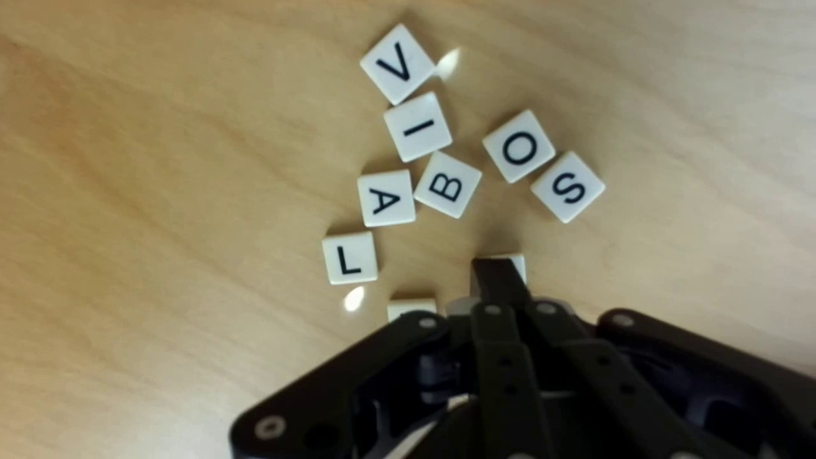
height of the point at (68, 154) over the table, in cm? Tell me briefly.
Its height is 0 cm.
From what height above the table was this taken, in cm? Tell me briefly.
The camera is at 17 cm.
